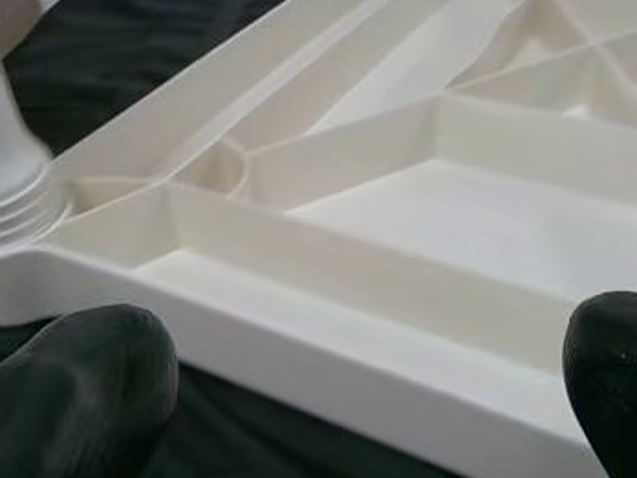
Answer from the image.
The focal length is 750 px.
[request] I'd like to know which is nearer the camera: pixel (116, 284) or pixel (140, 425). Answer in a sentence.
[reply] Of pixel (116, 284) and pixel (140, 425), the lower depth value goes to pixel (140, 425).
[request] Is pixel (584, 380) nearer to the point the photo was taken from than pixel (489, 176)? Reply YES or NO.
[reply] YES
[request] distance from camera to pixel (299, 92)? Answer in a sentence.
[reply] The camera sees pixel (299, 92) at a depth of 35.7cm.
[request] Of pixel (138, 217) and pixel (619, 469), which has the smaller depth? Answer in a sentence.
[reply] Checking pixel (138, 217) against pixel (619, 469), the one with less depth is pixel (619, 469).
